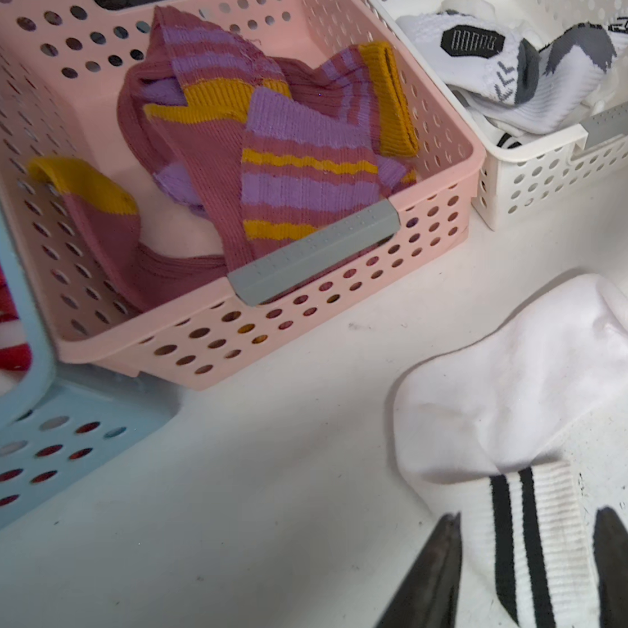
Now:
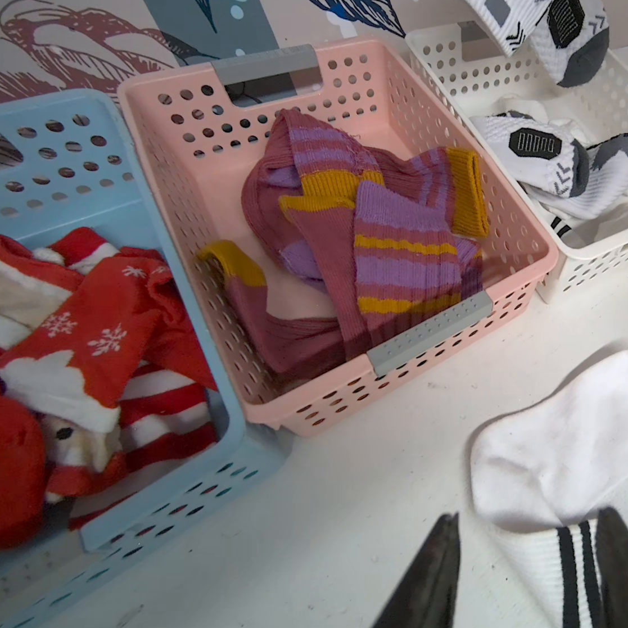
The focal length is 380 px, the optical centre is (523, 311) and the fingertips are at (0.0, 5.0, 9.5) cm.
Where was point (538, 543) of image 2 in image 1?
[467, 493]
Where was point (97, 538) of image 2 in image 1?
out of view
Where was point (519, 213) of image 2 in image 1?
[443, 114]
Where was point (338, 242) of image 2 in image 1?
[222, 159]
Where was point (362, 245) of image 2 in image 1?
[251, 161]
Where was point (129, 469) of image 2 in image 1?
out of view
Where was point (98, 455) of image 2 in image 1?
out of view
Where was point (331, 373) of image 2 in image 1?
[181, 300]
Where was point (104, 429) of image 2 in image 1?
out of view
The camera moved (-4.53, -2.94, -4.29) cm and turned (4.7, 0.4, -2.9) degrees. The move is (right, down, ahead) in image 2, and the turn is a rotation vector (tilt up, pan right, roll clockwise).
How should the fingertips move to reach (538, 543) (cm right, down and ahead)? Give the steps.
In image 1: (467, 493)
Lens distortion: small
Without the rotation = (467, 493) rotated by (-4.7, -0.4, 2.9) degrees = (451, 530)
Parallax in x = 451 - 538 = -87 px
Pixels from centre = 451 - 523 = -72 px
Depth = (focal length · move right - pixels from centre · move ahead) / parallax = (380 · (-4.53) - (-72) · (-4.29)) / (-87) = (-1721.4 - 308.88) / (-87) = -2030.28 / (-87) = 23.3 cm
Right of the camera ≈ 0.9 cm
Down from the camera ≈ 13.4 cm
From the fingertips = (right, down, depth) - fingertips = (0.9, 13.4, 23.3) - (0.0, 5.0, 9.5) = (0.9, 8.4, 13.8) cm
Between the fingers? no
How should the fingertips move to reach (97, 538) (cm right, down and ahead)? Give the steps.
In image 1: out of view, so can't triangulate
Estimated depth ≈ 15.3 cm
Right of the camera ≈ -17.2 cm
Down from the camera ≈ 8.6 cm
From the fingertips = (right, down, depth) - fingertips = (-17.2, 8.6, 15.3) - (0.0, 5.0, 9.5) = (-17.2, 3.6, 5.8) cm
Between the fingers? no
